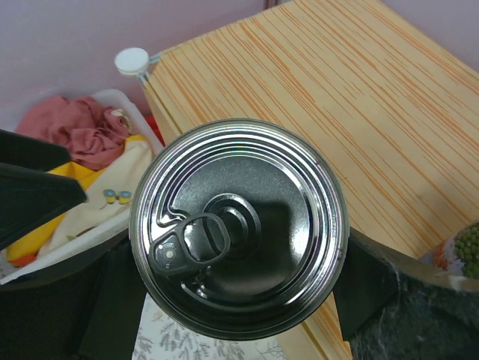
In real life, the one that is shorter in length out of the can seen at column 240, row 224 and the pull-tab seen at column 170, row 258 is the pull-tab.
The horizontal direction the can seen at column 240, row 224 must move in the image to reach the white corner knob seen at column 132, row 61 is left.
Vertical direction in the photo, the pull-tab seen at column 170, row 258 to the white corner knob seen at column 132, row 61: up.
